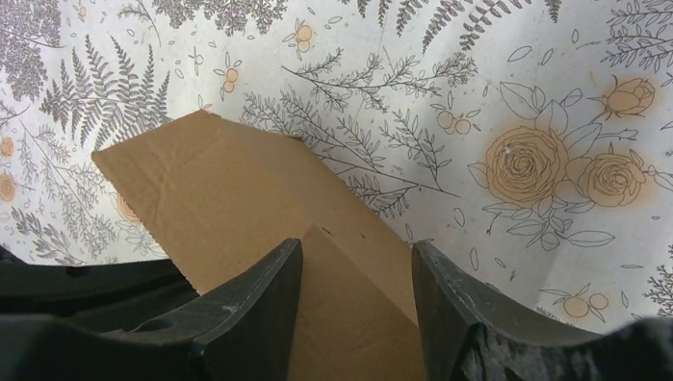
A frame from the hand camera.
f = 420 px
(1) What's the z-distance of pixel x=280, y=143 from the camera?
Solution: Approximately 8.7 inches.
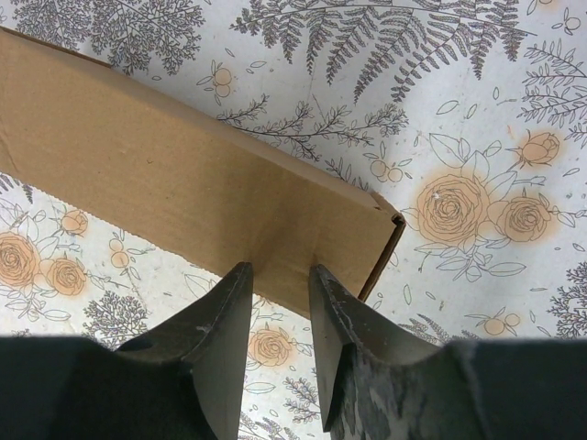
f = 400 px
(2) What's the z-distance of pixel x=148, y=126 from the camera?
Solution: Approximately 5.8 inches.
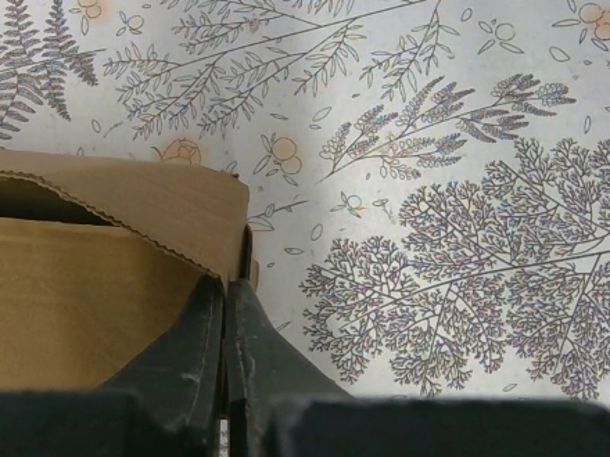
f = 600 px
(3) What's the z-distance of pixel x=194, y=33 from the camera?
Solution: Approximately 10.0 inches.
